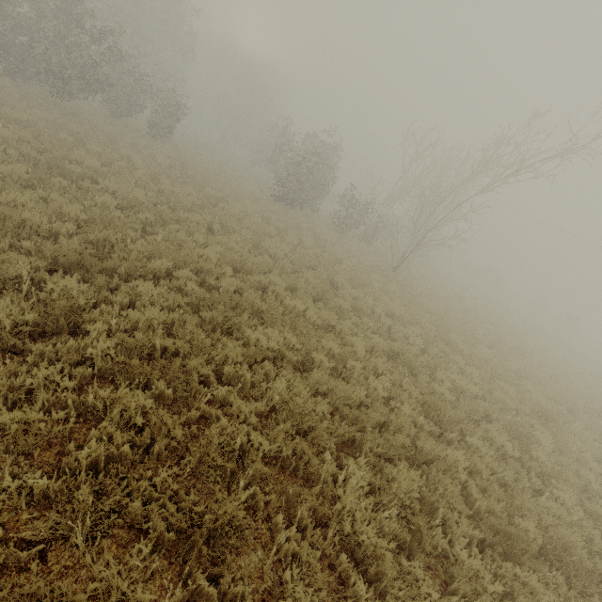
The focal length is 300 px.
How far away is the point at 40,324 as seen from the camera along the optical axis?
4.54 meters

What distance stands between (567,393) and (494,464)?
36.2 feet

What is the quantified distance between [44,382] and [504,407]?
1011 centimetres

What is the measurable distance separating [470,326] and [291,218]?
12112 millimetres

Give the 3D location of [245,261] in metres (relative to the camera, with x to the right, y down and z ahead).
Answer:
(-1.71, -1.24, 9.34)

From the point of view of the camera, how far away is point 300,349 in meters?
6.78

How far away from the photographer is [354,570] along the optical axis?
3.45 metres

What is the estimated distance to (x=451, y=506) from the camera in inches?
183

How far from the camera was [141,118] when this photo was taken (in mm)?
30672

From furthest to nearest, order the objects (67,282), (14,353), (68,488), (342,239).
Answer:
1. (342,239)
2. (67,282)
3. (14,353)
4. (68,488)

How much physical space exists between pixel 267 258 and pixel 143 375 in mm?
7397

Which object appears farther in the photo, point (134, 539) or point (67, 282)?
point (67, 282)

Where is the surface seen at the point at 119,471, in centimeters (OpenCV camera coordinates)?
(-198, 186, 329)

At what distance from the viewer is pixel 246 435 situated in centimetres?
443

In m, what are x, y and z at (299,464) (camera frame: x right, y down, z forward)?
(-0.02, 2.37, 4.38)

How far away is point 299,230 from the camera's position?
17734 mm

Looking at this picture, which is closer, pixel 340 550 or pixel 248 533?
pixel 248 533

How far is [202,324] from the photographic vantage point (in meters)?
6.32

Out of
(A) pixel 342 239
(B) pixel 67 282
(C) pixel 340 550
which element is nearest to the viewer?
(C) pixel 340 550

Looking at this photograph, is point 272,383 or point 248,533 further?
point 272,383

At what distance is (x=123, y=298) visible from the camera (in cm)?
560

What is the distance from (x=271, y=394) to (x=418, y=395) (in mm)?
3701

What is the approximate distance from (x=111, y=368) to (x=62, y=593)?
8.49 ft
